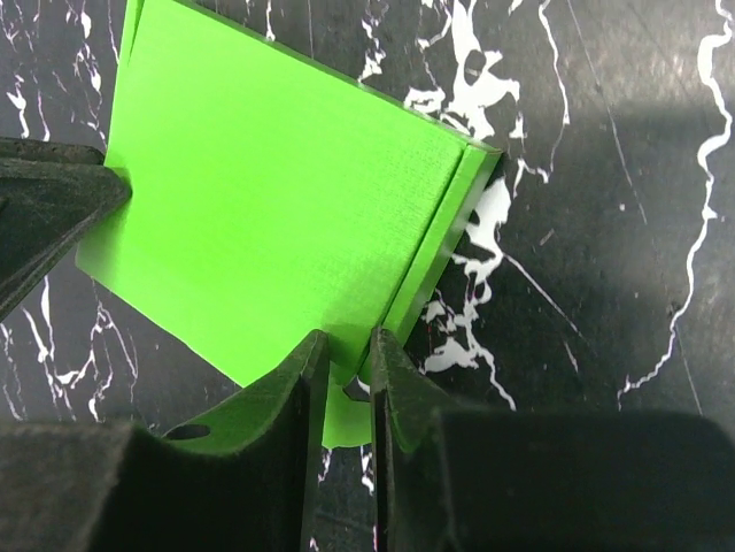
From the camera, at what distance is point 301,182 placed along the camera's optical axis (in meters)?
0.14

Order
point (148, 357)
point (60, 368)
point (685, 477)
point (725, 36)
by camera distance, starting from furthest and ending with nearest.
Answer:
1. point (60, 368)
2. point (148, 357)
3. point (725, 36)
4. point (685, 477)

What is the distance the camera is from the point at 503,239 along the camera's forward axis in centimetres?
15.4

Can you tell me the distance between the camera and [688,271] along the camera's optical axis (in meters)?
0.13

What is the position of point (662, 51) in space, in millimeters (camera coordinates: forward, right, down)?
(125, 75, -57)

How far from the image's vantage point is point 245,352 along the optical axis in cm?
16.4

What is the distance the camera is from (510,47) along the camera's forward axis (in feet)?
0.46

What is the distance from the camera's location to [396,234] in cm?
13.7

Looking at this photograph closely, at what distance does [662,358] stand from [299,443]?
10.8cm

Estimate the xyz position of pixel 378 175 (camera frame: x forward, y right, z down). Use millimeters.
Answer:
(136, 3, -27)

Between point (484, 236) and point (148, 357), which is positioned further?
point (148, 357)

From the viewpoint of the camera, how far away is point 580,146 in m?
0.14

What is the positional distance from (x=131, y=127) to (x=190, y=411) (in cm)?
13.6

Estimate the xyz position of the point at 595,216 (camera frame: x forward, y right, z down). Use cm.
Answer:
(14.1, 6.5, -1.7)

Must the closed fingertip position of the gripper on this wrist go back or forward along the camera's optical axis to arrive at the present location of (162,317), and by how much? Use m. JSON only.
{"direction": "forward", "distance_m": 0.026}

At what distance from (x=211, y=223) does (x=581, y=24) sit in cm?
12.1

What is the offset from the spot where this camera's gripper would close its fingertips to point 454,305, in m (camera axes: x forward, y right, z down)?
(0.017, 0.035, -0.009)

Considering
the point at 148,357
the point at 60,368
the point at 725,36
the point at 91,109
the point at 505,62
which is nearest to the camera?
the point at 725,36

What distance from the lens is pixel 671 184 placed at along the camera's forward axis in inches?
5.16

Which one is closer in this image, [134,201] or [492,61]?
[492,61]

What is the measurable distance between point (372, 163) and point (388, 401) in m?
0.07

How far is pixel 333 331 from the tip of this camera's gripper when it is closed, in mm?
5

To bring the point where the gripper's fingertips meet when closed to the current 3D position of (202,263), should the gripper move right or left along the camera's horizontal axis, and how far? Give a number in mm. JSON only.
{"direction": "left", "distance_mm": 48}

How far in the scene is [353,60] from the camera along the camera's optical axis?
0.16 metres

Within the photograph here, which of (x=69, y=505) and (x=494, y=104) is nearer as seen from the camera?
(x=69, y=505)

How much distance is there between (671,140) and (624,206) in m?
0.02

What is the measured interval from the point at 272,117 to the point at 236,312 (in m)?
0.06
